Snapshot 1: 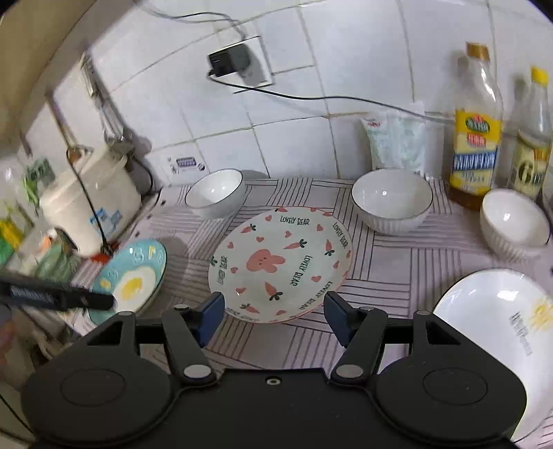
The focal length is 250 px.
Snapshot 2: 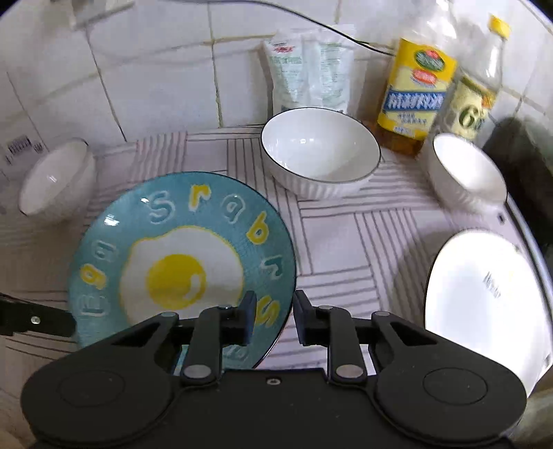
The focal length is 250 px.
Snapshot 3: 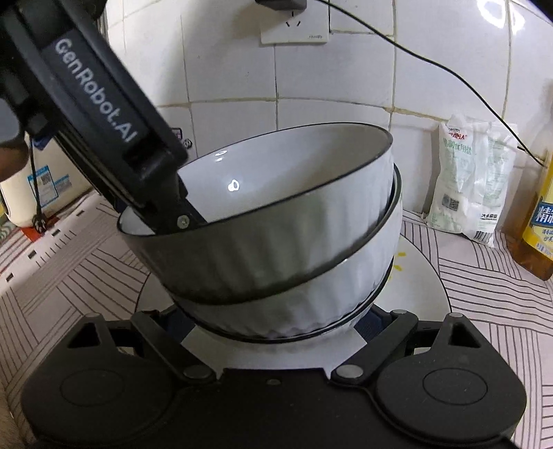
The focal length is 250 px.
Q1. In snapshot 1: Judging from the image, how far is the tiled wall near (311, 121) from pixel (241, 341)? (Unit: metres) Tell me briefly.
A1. Straight line: 0.378 m.

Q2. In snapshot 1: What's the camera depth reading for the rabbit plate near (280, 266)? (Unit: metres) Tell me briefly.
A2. Estimated at 0.365 m.

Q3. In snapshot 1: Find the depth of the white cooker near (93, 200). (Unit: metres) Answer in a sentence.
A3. The depth is 0.497 m.

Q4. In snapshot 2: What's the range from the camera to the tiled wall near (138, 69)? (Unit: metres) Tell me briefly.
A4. 0.240 m or so.

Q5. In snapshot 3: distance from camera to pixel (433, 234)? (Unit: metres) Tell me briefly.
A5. About 0.271 m.

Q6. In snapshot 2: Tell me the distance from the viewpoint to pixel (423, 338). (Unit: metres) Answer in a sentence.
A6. I'd say 0.068 m.

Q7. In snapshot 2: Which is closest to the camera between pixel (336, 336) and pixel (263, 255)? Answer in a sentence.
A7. Pixel (336, 336) is in front.

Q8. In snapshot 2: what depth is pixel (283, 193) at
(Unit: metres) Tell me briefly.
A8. Close to 0.278 m.

